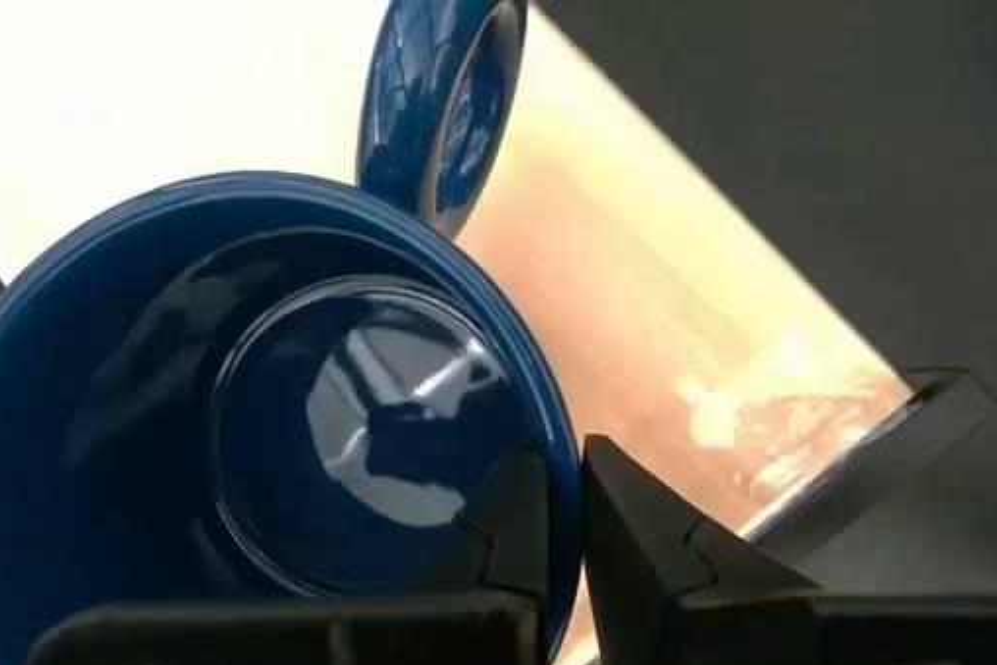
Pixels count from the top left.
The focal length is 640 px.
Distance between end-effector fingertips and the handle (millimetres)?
74 millimeters
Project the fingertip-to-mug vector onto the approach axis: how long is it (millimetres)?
46 millimeters
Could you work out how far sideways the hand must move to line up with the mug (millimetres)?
71 millimeters left
